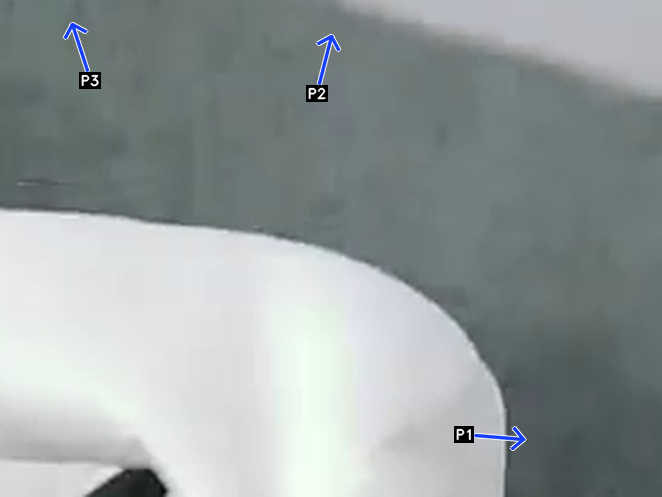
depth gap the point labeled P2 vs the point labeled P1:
6.8 centimetres
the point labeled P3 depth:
45.4 centimetres
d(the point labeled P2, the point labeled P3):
10.4 centimetres
